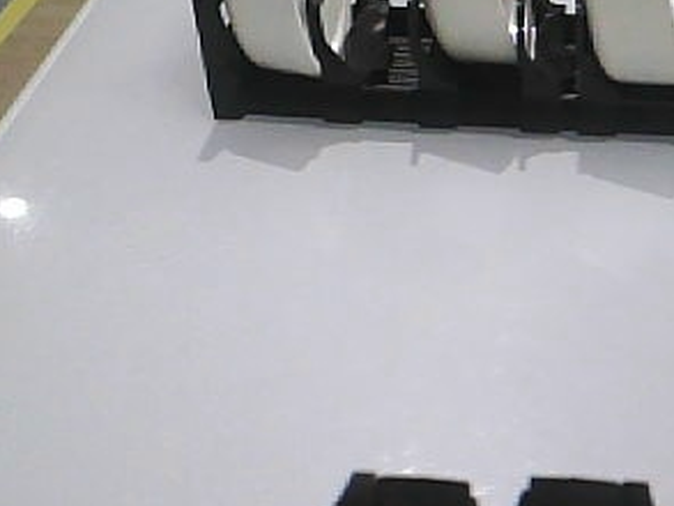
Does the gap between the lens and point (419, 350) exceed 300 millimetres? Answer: yes
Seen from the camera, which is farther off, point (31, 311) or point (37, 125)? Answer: point (37, 125)
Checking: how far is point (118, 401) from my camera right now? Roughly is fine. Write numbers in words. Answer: five hundred twenty-two millimetres
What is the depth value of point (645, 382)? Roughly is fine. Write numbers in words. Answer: four hundred ninety-eight millimetres
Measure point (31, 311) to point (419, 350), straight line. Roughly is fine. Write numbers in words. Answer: one hundred ninety-one millimetres
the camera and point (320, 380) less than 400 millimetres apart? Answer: no
